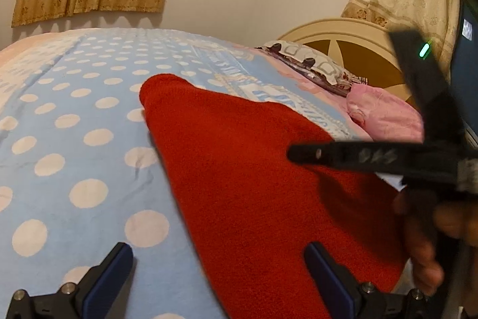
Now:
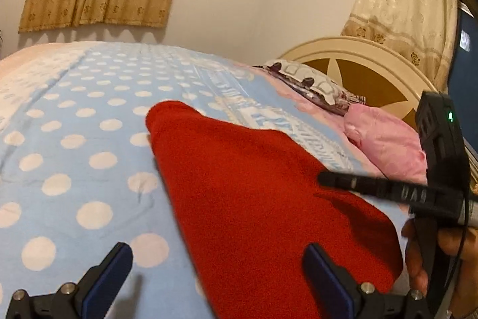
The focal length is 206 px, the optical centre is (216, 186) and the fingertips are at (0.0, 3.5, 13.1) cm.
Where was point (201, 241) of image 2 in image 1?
[201, 220]
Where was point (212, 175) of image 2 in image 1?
[211, 149]
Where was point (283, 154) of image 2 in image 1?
[284, 126]
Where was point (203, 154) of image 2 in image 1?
[200, 126]
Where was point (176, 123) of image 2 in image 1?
[171, 96]
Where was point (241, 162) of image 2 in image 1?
[240, 134]
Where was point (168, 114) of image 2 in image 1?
[162, 87]
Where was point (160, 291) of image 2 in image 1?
[160, 275]
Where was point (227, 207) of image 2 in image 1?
[227, 182]
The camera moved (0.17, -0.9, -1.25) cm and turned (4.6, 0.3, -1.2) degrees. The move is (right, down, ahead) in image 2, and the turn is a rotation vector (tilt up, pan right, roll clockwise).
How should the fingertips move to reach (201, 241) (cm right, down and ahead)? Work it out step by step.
Same point in image 1: (201, 220)
Lens distortion: small
Corrected for the turn = (201, 220) rotated by (-4.6, -0.3, 1.2) degrees = (199, 237)
Parallax in y = 237 - 241 = -4 px, too small to triangulate
Estimated depth: about 12.9 cm
Right of the camera: about -0.9 cm
Down from the camera: about 3.6 cm
Offset = (right, down, depth) - fingertips = (-0.9, 3.6, 12.9) - (0.0, 3.5, 13.1) = (-0.9, 0.1, -0.2) cm
If I closed now, would that point be between the fingertips? yes
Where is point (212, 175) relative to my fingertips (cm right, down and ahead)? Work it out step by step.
Same point in image 1: (211, 149)
Lens distortion: small
Corrected for the turn = (211, 149) rotated by (-4.6, -0.3, 1.2) degrees = (211, 166)
Parallax in y = 166 - 175 = -9 px, too small to triangulate
Estimated depth: about 15.7 cm
Right of the camera = (x - centre x) * depth / focal length = (212 - 216) * 15.7 / 206 = -0.3 cm
Down from the camera = (y - centre y) * depth / focal length = (175 - 186) * 15.7 / 206 = -0.8 cm
Offset = (right, down, depth) - fingertips = (-0.3, -0.8, 15.7) - (0.0, 3.5, 13.1) = (-0.3, -4.3, 2.6) cm
If I closed now, would that point be between the fingertips? no
